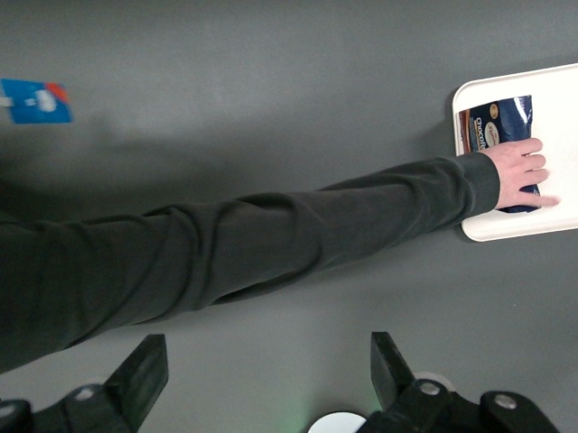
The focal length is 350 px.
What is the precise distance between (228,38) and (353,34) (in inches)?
5.89

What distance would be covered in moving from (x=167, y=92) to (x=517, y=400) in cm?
44.7

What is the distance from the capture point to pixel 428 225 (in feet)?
1.141

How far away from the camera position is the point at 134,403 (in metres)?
0.119

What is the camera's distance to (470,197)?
358 millimetres

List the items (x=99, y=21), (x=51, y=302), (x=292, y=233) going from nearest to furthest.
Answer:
1. (x=51, y=302)
2. (x=292, y=233)
3. (x=99, y=21)

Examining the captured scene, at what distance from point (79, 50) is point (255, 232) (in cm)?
34.2

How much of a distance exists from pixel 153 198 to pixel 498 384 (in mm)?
577

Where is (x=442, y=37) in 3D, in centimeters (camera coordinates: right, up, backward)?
(18.3, 22.3, -42.2)

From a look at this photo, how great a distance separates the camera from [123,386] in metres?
0.114

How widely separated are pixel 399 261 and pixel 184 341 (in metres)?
0.338

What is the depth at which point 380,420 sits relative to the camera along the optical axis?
8.3cm

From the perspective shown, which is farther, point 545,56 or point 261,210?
point 545,56

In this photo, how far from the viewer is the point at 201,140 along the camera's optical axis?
0.439m

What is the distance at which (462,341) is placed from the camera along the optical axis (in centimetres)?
51.8

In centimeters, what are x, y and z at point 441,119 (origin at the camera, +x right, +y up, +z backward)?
(18.8, 12.8, -43.8)

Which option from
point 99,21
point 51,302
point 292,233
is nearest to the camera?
point 51,302

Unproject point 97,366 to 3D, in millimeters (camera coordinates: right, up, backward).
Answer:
(-288, -217, -517)

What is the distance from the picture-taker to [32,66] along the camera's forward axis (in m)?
0.424

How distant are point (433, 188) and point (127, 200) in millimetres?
372

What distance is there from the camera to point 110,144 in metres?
0.442

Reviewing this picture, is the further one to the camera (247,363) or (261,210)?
(247,363)

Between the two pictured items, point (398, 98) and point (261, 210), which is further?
point (398, 98)
